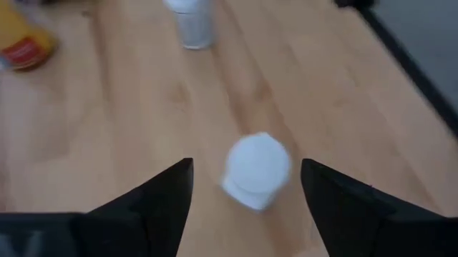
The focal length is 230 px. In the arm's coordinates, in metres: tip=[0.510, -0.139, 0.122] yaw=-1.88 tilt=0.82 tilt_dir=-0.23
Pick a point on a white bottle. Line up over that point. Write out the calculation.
White bottle: pixel (257, 171)
Going straight down, the gripper lands at: (252, 188)
Error right in the image ≈ 0.004 m
Error up in the image ≈ 0.011 m
Image right, in the arm's axes = (cos(yaw), sin(yaw)) = (cos(-1.88), sin(-1.88)) = (-0.304, -0.953)
Image up, in the arm's axes = (-sin(yaw), cos(yaw)) = (0.953, -0.304)
Move = error right × image right + error up × image up = 0.004 × (-0.304, -0.953) + 0.011 × (0.953, -0.304) = (0.009, -0.007) m
Goal = tip + move = (0.510, -0.139) + (0.009, -0.007) = (0.519, -0.146) m
Distance to move = √(0.009² + (-0.007)²) = 0.011 m
Lined up before the move (within 0.02 m)? 0.011 < 0.02, so yes
